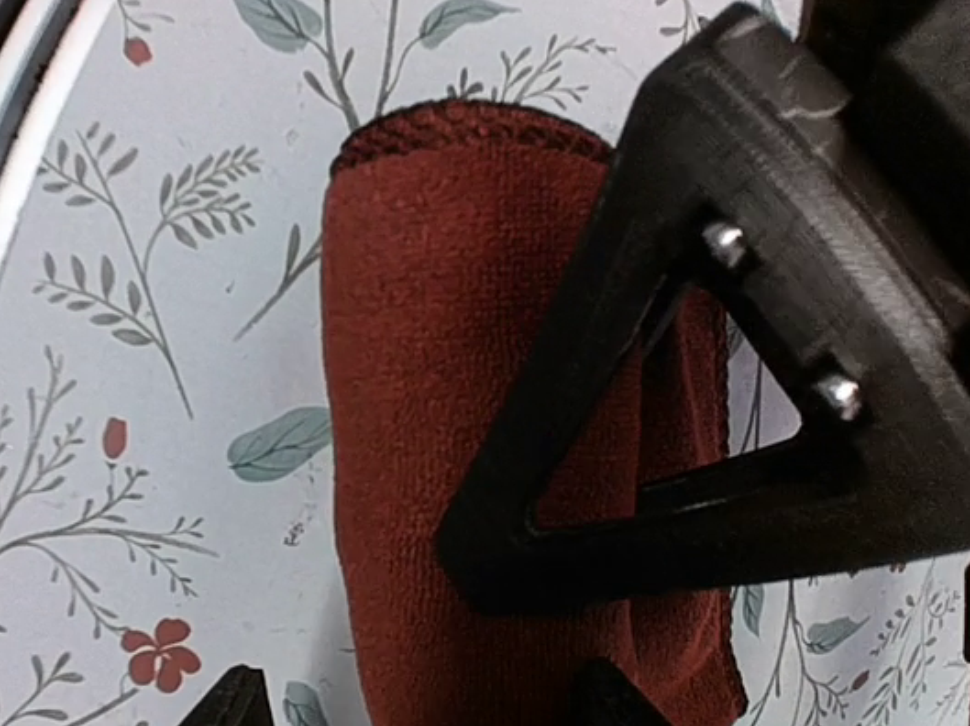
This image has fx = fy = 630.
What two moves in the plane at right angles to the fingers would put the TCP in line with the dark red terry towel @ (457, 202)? 6 millimeters right; 71 millimeters up
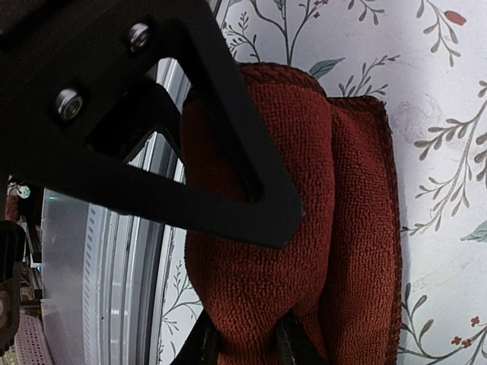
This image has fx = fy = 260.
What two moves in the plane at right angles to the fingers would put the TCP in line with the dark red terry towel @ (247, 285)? 1 millimeter left; 29 millimeters up
